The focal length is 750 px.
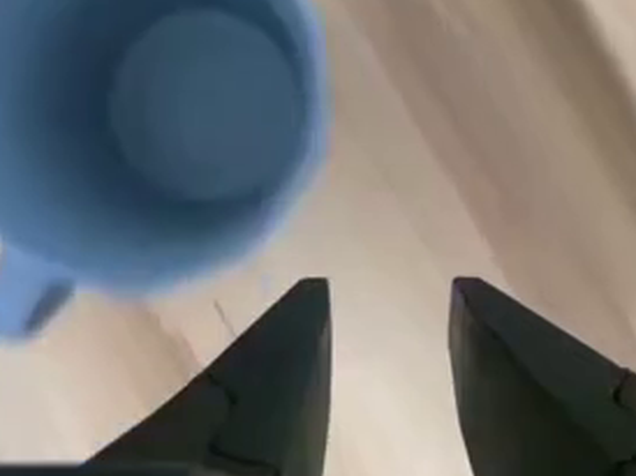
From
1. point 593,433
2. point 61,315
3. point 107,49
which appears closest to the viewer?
point 593,433

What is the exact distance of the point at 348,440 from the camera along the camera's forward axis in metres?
0.272

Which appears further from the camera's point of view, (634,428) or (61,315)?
(61,315)

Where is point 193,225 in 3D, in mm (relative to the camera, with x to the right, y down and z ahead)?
(-37, -4, 226)

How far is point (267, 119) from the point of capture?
258mm

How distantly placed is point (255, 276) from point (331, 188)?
0.041m

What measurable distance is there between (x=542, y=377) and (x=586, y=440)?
0.011m

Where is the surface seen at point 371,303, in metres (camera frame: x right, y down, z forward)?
(0.019, 0.023, 0.265)

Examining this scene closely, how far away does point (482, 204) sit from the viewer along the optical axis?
0.258 m

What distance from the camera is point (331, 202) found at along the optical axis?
26.1 cm

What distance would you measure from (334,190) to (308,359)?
184 millimetres

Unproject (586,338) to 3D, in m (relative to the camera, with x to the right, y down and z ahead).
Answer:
(0.094, 0.035, 0.263)

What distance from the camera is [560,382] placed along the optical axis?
7.4cm

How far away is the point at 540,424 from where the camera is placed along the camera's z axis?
0.076 meters

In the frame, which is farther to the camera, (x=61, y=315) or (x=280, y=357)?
(x=61, y=315)

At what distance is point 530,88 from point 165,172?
130mm

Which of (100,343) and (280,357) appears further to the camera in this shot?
(100,343)

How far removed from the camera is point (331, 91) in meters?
0.256

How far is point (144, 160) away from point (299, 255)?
2.50 inches

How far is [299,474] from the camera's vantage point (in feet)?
0.237

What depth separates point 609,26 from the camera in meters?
0.206

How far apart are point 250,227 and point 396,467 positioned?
133 mm

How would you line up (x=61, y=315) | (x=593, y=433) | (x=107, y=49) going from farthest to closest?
(x=61, y=315), (x=107, y=49), (x=593, y=433)
